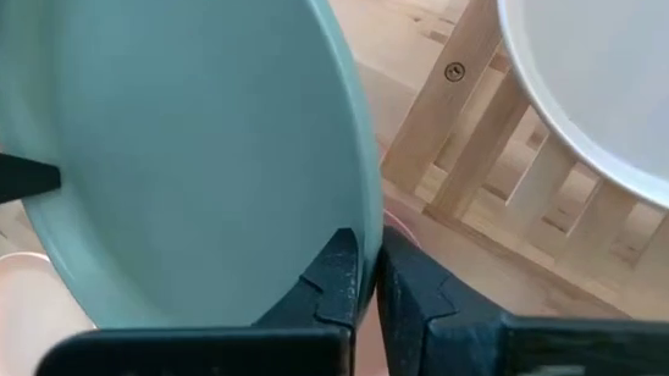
The distance from the camera to point (x=34, y=361) comes out to forty-four centimetres.
Comparing the off-white plate at (x=613, y=67) with point (x=333, y=193), the object at greater depth is the off-white plate at (x=613, y=67).
Seen from the camera, point (x=379, y=226) lies at a depth of nine centimetres.
The image puts point (x=137, y=314) at a depth of eighteen centimetres.
Ranking point (x=33, y=49) and point (x=272, y=344) by depth, the farther comes out as point (x=33, y=49).
From the viewpoint of this photo, point (x=619, y=222) is sixteen centimetres away.
Between point (x=34, y=361) and point (x=619, y=222), the distance is fifty-seven centimetres.
